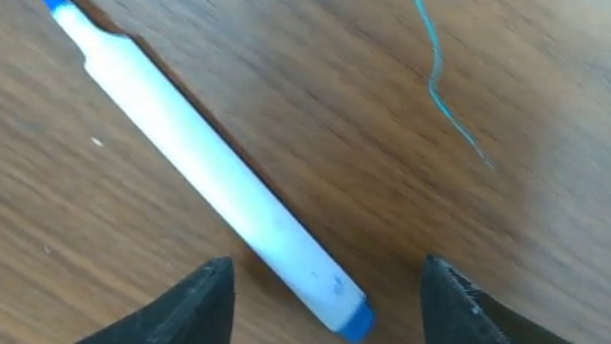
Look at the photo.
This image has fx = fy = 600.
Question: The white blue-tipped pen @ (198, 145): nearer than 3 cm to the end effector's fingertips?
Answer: no

